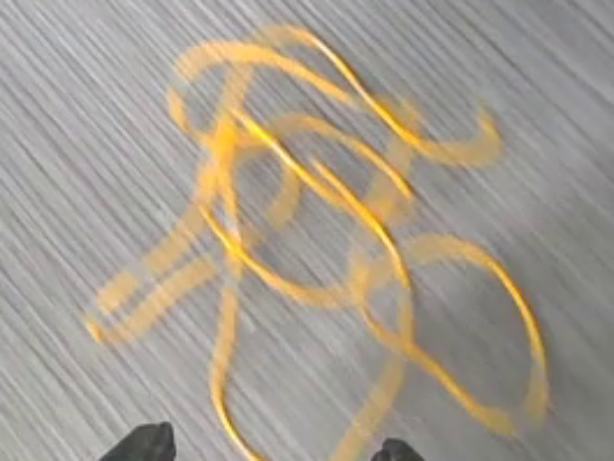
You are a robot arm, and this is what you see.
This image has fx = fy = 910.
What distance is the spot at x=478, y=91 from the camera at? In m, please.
Approx. 0.207 meters
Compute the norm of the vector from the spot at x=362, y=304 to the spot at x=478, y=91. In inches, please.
Approx. 2.1 inches
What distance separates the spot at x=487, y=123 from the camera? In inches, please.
Approx. 8.1 inches
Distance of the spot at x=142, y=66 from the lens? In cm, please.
Approx. 23.7 centimeters
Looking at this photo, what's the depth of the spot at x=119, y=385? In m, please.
Approx. 0.235 meters
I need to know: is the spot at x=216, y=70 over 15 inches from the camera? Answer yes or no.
No
